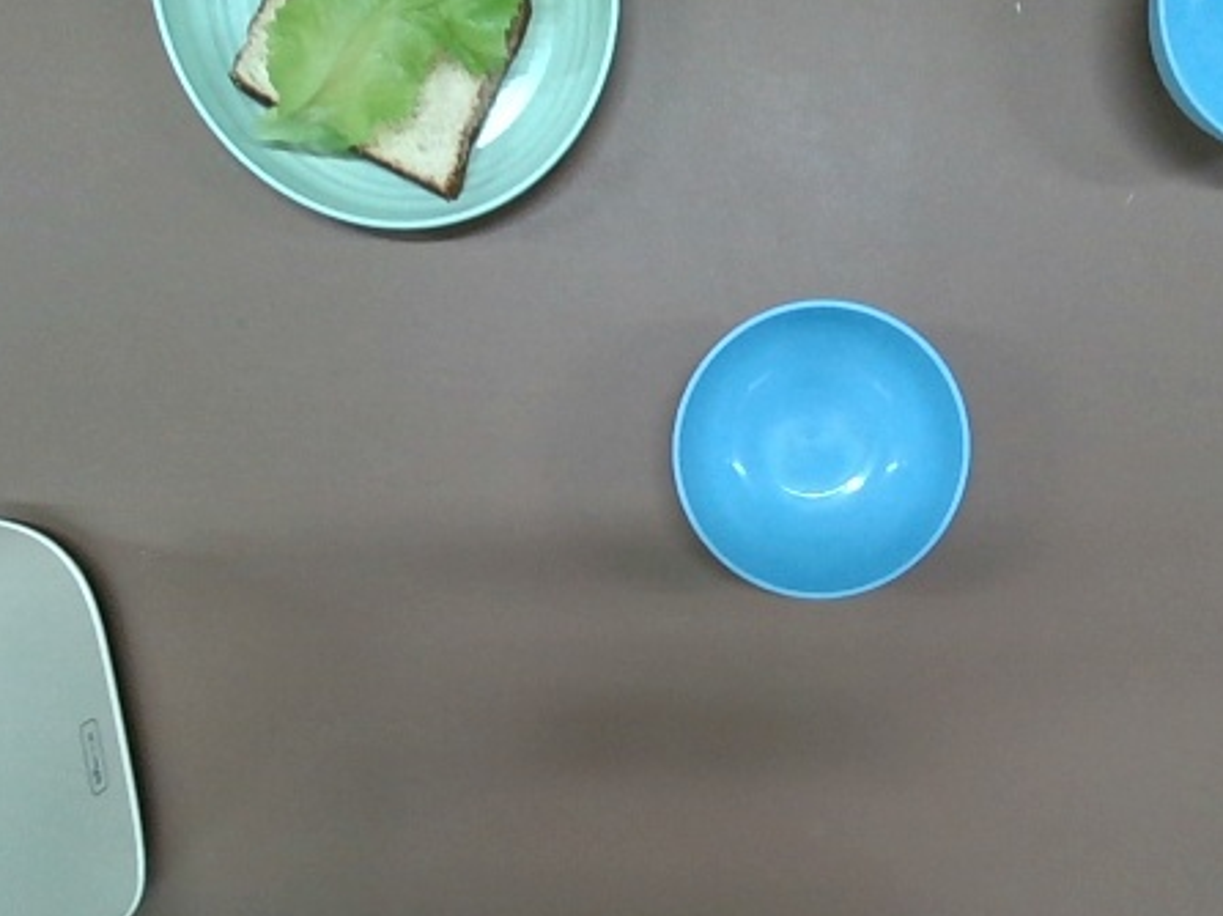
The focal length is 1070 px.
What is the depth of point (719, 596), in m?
0.552
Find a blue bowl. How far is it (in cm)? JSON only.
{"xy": [821, 440], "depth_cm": 51.3}
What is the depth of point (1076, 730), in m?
0.575
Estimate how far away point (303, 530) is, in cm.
53.7
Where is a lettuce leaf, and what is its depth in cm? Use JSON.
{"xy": [388, 1], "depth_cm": 44.6}
